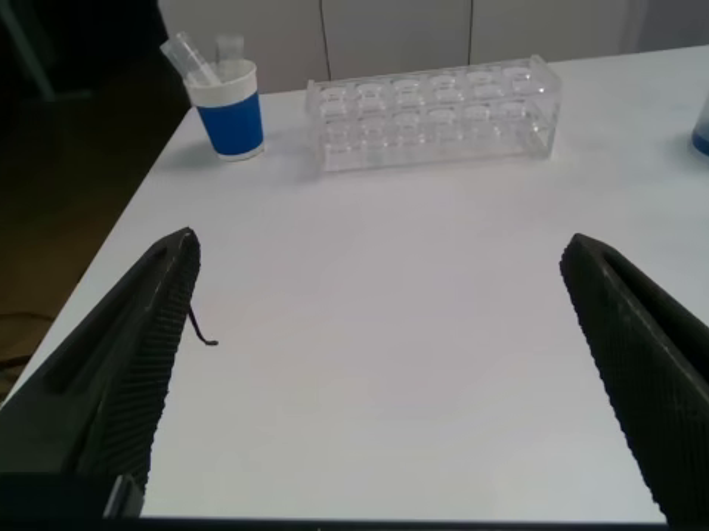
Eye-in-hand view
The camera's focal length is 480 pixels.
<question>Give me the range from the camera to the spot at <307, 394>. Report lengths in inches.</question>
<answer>Roughly 11.9 in.</answer>
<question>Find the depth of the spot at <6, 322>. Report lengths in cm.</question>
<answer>Roughly 151.2 cm.</answer>
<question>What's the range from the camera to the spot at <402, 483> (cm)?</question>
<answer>Roughly 25.6 cm.</answer>
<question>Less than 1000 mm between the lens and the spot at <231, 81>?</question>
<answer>Yes.</answer>
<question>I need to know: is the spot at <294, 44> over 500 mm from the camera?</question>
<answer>Yes.</answer>
